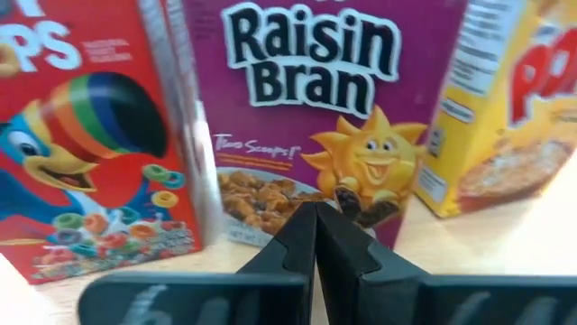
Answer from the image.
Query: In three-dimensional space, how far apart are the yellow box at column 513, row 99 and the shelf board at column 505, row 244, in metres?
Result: 0.068 m.
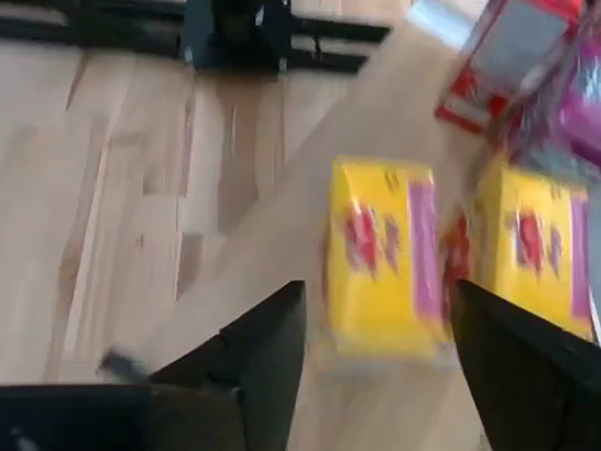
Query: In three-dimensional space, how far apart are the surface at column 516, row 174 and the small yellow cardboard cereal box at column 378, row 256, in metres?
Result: 0.078 m.
